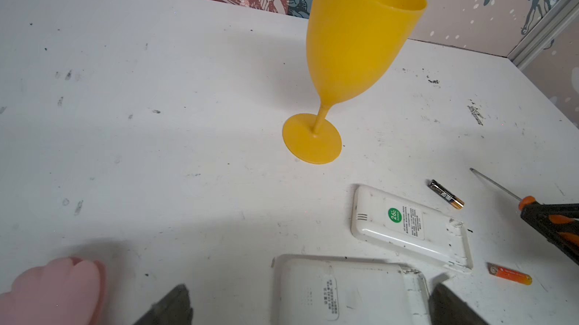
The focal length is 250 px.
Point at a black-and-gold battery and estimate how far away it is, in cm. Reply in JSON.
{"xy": [435, 187], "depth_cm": 30.2}
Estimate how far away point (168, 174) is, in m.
0.229
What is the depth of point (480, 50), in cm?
67.4
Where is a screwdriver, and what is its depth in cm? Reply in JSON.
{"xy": [557, 219], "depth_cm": 25.6}
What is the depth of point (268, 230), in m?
0.225
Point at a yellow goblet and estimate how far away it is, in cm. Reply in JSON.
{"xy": [369, 7], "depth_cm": 15.7}
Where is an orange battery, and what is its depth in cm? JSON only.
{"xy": [499, 271], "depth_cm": 25.5}
